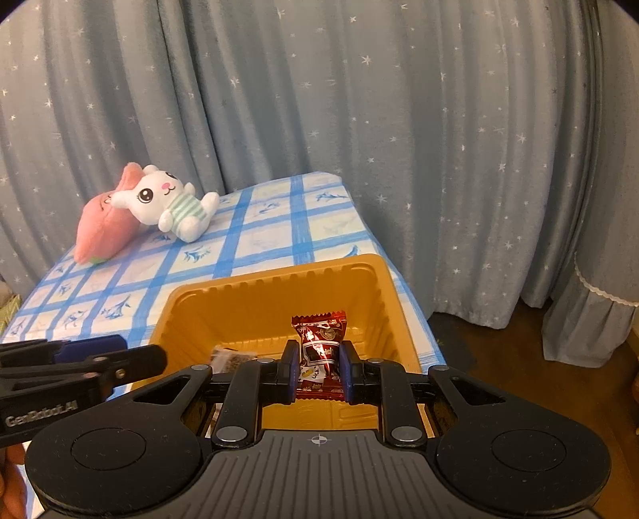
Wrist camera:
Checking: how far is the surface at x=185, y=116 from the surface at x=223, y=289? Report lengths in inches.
around 20.8 inches
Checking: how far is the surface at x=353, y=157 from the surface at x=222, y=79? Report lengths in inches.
around 14.8 inches
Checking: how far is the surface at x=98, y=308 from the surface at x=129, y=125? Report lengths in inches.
around 21.2 inches
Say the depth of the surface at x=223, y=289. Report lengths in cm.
around 27.4 centimetres
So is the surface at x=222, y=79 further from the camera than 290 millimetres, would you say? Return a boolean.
true
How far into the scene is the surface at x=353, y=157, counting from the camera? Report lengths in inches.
around 28.1 inches
